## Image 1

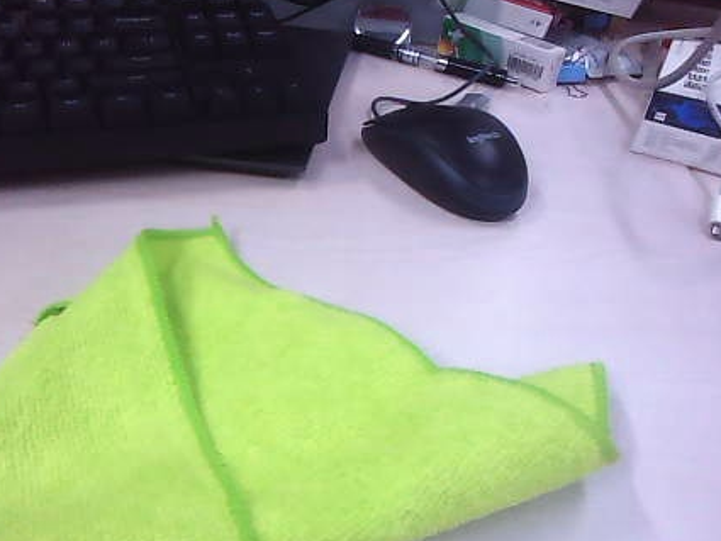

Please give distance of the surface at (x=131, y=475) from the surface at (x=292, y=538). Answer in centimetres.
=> about 5.4 cm
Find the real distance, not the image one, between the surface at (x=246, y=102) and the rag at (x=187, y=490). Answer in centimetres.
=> about 24.2 cm
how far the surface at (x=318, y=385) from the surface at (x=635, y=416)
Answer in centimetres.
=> about 12.7 cm
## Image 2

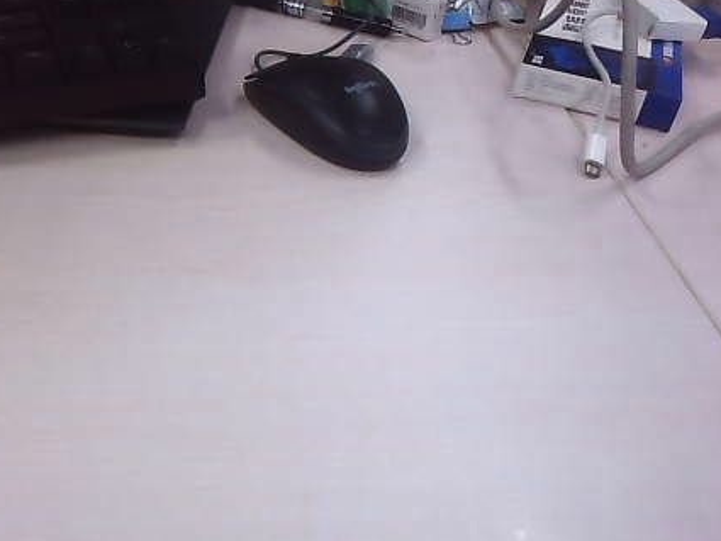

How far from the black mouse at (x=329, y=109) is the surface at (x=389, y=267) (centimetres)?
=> about 10.3 cm
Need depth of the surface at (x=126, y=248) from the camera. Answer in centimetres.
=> about 33.0 cm
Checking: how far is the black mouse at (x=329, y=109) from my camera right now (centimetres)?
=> about 39.9 cm
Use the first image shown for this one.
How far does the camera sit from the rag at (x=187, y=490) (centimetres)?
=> about 21.3 cm
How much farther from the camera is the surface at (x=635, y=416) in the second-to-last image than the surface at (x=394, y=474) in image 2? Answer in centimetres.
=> 4.8 cm
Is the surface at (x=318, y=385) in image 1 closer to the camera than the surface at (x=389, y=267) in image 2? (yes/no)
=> yes
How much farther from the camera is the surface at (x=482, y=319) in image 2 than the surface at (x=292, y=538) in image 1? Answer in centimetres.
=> 11.6 cm
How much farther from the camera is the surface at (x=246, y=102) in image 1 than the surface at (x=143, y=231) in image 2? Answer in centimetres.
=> 6.0 cm
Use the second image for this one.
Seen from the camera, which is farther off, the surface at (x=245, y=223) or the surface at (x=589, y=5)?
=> the surface at (x=589, y=5)
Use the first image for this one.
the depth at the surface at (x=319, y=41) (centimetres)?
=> about 56.6 cm
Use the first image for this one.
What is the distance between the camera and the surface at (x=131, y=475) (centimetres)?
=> about 22.2 cm
